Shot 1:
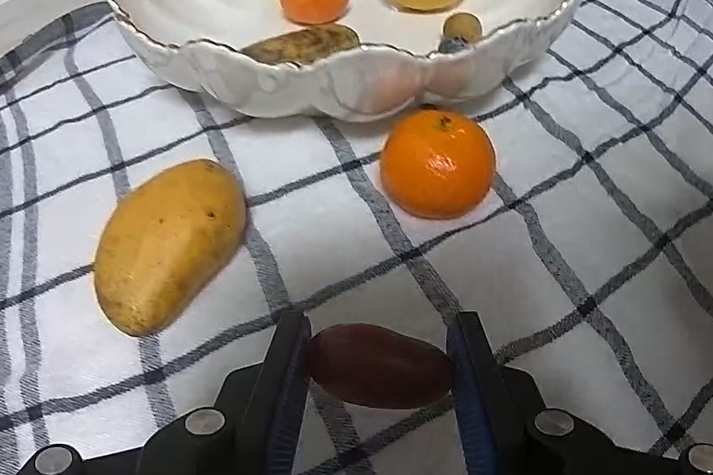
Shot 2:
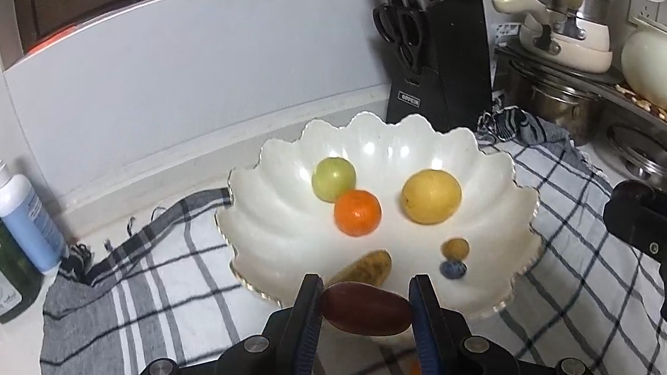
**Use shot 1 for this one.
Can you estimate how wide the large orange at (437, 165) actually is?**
It measures about 4.8 cm.

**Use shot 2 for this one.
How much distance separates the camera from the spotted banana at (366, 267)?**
It's roughly 25.4 cm from the lens.

